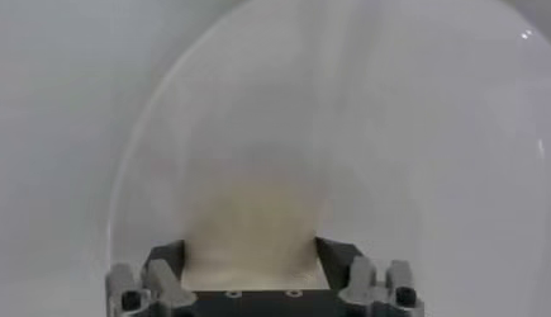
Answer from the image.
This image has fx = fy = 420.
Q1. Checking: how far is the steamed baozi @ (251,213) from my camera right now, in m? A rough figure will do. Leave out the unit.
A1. 0.25

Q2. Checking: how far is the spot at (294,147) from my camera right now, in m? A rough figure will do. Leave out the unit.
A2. 0.25

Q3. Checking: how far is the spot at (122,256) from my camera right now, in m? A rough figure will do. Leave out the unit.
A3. 0.22

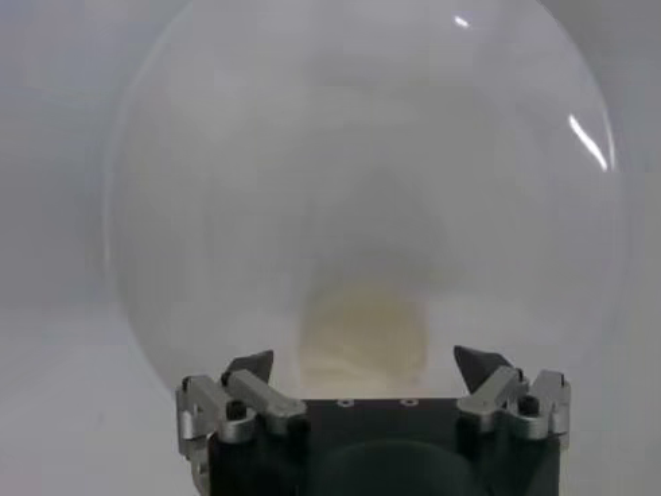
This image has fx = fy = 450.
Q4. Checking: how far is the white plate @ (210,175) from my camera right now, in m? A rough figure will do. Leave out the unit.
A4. 0.25

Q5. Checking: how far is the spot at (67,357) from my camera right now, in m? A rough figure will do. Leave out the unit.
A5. 0.26

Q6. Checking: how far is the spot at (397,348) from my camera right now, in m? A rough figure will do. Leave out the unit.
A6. 0.29

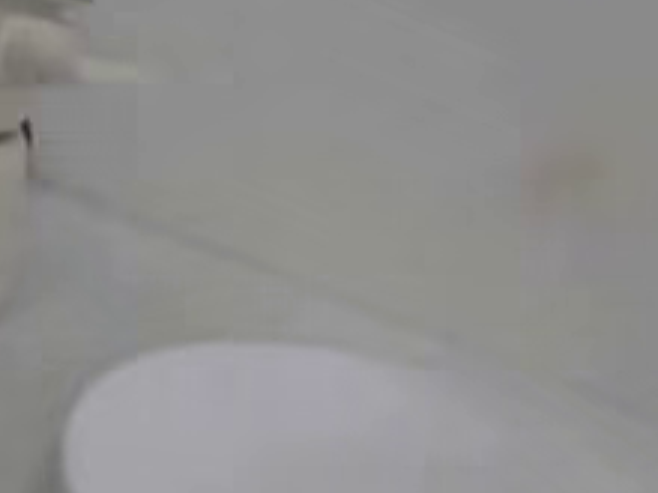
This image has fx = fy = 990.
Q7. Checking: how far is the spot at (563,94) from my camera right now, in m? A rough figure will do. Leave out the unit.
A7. 0.70

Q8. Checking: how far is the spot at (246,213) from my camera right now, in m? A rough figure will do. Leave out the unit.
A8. 0.74

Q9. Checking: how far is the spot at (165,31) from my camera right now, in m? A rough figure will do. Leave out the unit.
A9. 0.73

